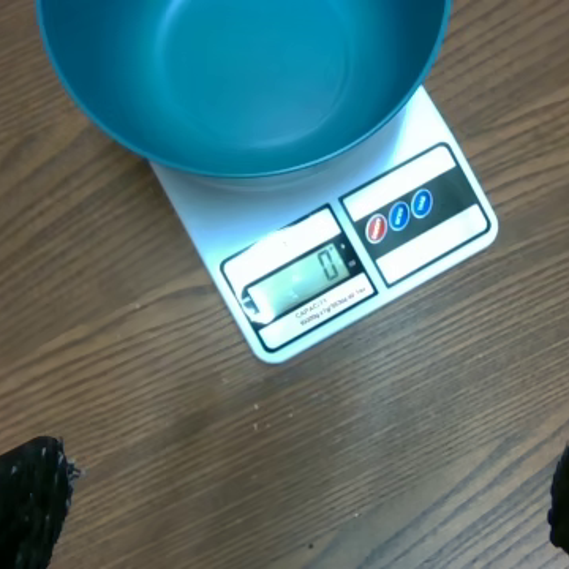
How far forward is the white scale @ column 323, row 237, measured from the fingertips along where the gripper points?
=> 0.188m.
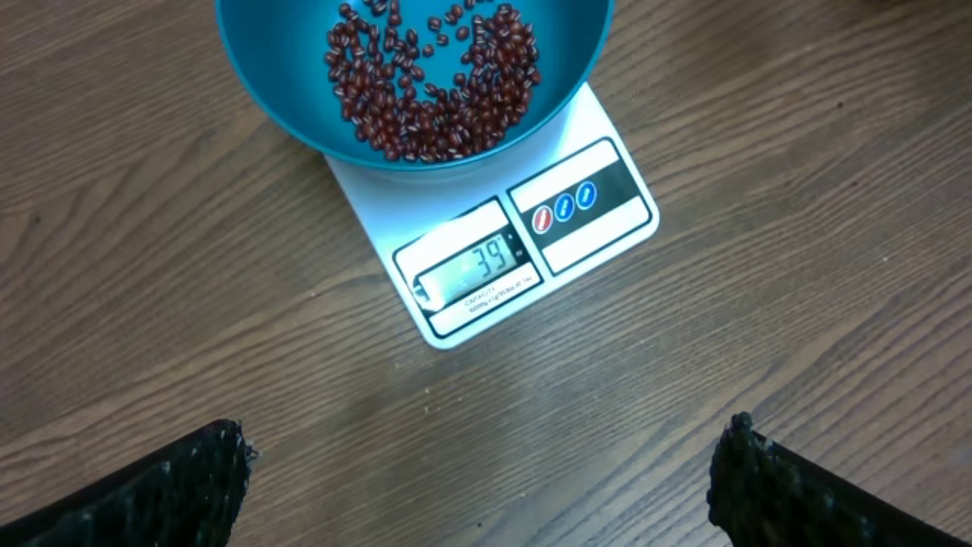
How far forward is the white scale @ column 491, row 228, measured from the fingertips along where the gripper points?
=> 0.189m.
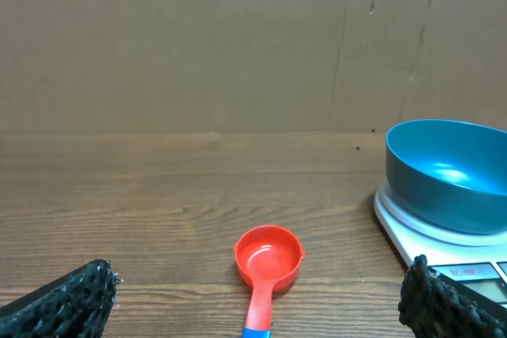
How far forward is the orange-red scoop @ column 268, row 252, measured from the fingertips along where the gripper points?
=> 0.175m.
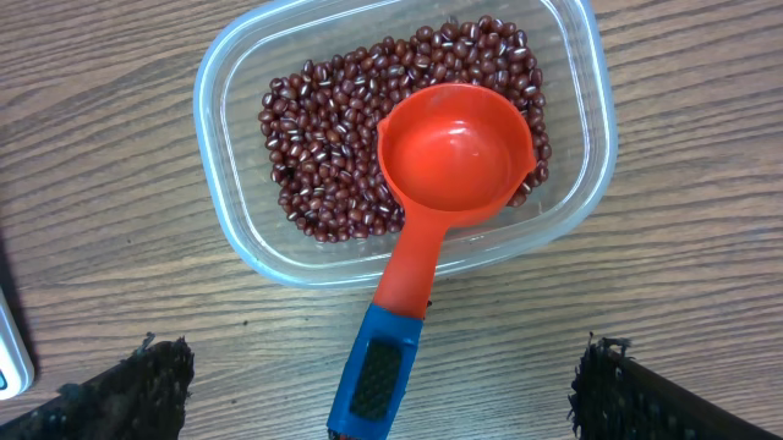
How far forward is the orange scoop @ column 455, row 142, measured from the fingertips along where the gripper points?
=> 0.112m.
